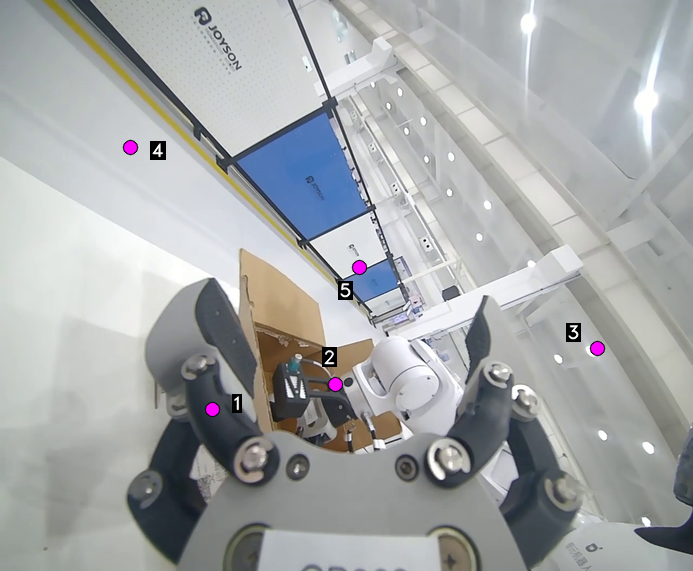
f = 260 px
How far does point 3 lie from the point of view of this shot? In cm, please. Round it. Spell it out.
Four hundred fifty-seven centimetres.

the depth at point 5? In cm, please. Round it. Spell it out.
Four hundred forty-six centimetres.

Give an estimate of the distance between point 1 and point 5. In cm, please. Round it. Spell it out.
Four hundred forty-one centimetres.

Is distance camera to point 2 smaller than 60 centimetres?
Yes.

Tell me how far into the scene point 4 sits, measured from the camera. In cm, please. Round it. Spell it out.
One hundred thirty-six centimetres.

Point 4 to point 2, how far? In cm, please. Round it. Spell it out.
One hundred eighty-two centimetres.

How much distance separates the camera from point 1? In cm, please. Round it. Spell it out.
Seven centimetres.

